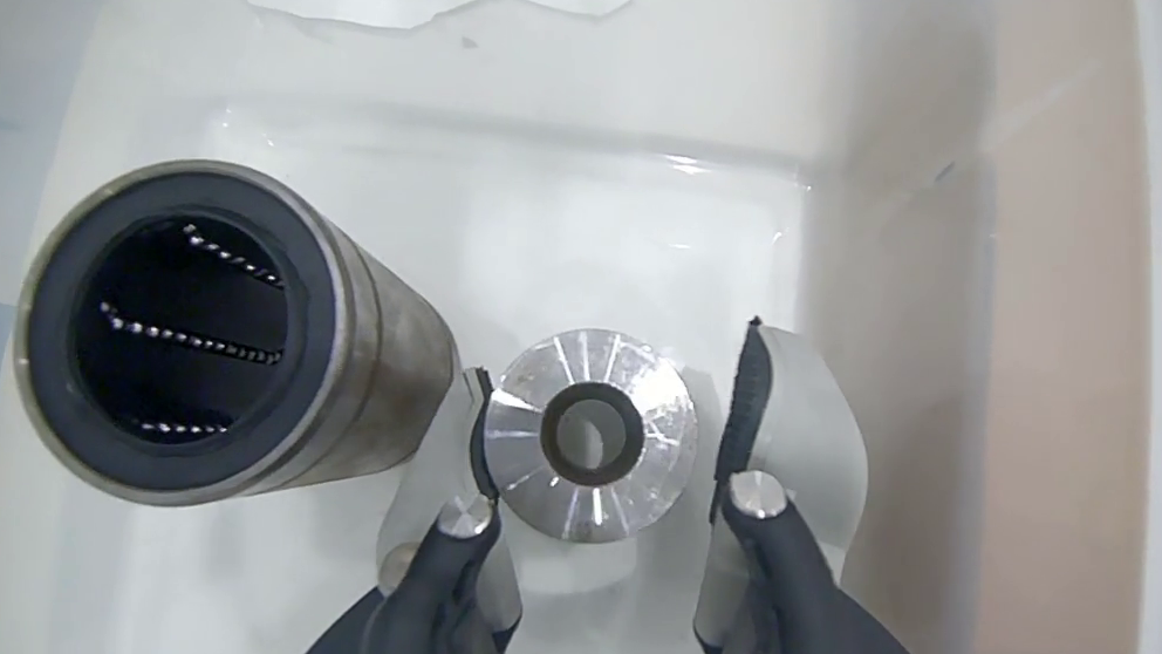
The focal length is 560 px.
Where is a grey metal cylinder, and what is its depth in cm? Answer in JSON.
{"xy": [206, 342], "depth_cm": 9.9}
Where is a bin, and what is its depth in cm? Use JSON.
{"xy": [899, 97], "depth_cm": 12.0}
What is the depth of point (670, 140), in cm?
15.6
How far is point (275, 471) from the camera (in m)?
0.081
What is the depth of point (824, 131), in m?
0.145
